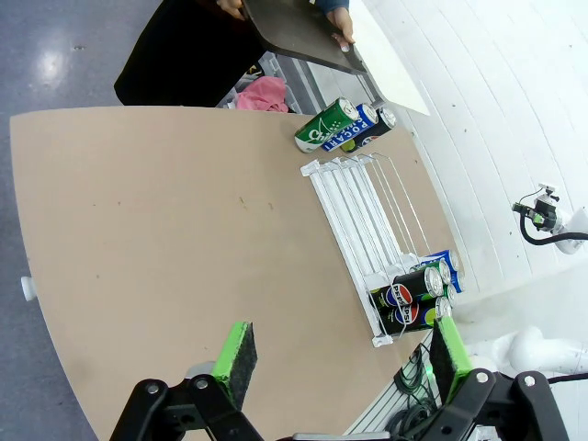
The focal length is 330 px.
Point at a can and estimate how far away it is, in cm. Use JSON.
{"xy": [342, 114], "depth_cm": 56.2}
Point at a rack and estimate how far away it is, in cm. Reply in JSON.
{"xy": [360, 188], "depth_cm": 74.7}
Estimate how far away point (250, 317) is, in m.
0.449
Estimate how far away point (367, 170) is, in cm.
81.3
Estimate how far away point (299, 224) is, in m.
0.577
